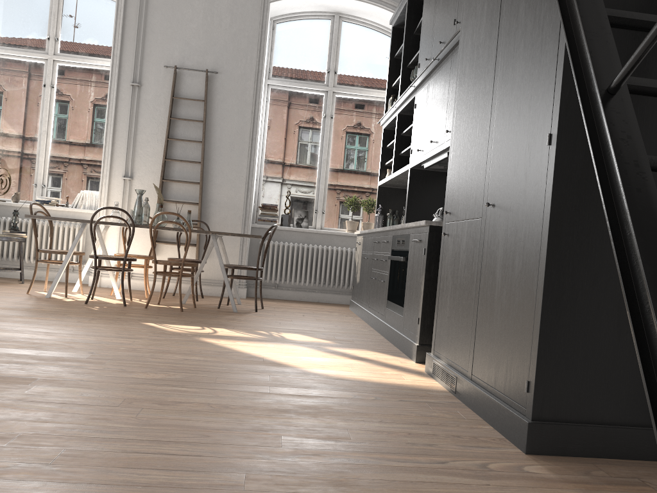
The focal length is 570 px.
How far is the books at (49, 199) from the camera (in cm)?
725.7
